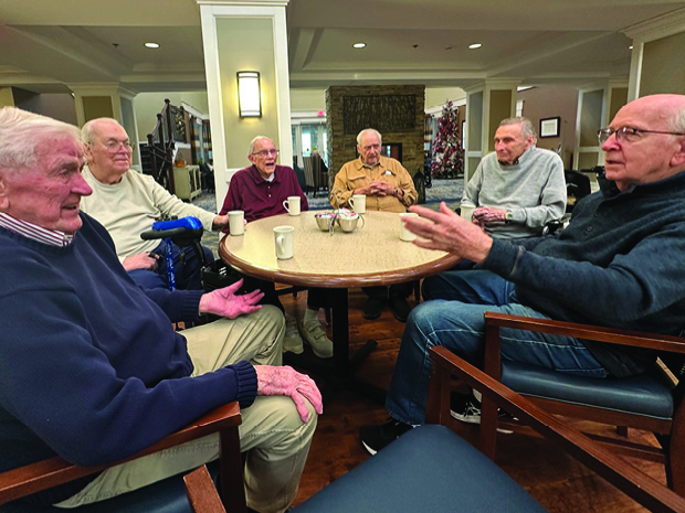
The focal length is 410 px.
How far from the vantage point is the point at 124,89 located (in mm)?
7332

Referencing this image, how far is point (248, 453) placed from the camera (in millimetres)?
962

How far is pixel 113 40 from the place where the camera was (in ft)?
17.2

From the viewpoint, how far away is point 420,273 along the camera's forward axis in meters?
1.25

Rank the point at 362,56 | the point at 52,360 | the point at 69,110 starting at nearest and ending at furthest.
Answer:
1. the point at 52,360
2. the point at 362,56
3. the point at 69,110

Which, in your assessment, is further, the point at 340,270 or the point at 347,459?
the point at 347,459

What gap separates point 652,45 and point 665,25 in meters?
0.27

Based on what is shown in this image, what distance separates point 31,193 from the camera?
0.73m

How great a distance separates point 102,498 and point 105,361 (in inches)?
11.2

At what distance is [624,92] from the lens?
9.34m

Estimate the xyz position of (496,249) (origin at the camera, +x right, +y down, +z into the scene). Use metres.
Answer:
(0.40, -0.02, 1.11)

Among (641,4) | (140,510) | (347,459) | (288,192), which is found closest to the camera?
(140,510)

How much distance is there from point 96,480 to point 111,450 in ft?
0.57

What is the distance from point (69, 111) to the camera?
10.1 metres

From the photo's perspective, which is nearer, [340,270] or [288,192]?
[340,270]

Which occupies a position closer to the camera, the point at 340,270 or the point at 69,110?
the point at 340,270

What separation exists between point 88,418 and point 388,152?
35.0 feet

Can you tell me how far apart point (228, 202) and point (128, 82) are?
5.76m

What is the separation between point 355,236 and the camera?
68.0 inches

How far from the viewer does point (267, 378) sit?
2.99 feet

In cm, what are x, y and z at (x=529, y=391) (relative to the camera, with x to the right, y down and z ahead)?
(52, 38, 118)

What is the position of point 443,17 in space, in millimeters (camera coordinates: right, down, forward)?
(1051, -2517, 4364)

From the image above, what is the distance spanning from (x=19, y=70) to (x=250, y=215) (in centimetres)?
609
